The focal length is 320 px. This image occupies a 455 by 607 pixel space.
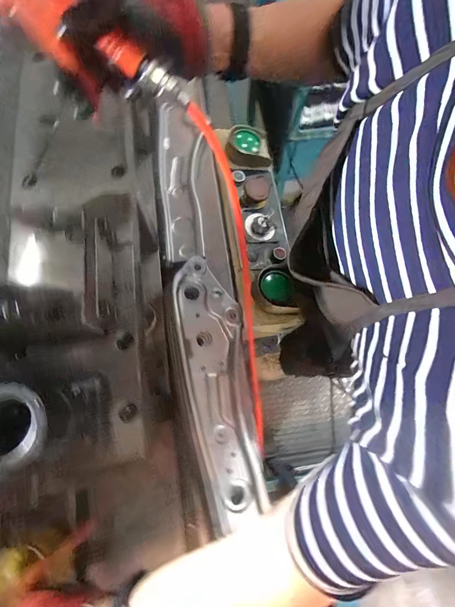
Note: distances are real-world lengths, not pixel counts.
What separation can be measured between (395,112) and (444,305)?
0.142 m

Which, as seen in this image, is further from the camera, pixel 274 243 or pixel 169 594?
pixel 274 243

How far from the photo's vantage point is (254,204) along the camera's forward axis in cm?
71.2

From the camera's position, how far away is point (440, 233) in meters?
0.190

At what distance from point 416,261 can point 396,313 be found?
0.138ft

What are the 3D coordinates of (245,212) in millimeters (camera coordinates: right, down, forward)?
(41, -204, 711)

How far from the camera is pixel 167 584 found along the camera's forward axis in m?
0.318

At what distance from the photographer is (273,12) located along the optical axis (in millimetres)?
345

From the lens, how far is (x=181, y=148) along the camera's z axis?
660mm

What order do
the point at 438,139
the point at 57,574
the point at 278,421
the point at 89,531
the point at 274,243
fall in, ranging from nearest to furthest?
the point at 438,139 → the point at 57,574 → the point at 89,531 → the point at 274,243 → the point at 278,421

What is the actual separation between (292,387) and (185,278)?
3.087 feet

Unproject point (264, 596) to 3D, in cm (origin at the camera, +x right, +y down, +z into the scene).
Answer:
(3.3, 26.0, 28.2)

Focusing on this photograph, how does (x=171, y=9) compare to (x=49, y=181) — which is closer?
(x=171, y=9)

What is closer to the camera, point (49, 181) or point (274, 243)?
point (49, 181)

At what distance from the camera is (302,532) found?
0.242 metres

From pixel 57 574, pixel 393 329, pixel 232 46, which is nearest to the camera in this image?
pixel 393 329

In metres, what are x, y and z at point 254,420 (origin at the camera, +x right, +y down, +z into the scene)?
(0.041, 0.181, 0.492)

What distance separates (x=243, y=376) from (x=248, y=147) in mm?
594

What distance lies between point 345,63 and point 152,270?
0.433 meters

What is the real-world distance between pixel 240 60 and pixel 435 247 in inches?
12.28

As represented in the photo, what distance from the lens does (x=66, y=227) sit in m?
0.336

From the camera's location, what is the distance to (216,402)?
48.0 cm

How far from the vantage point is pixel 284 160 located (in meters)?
1.133
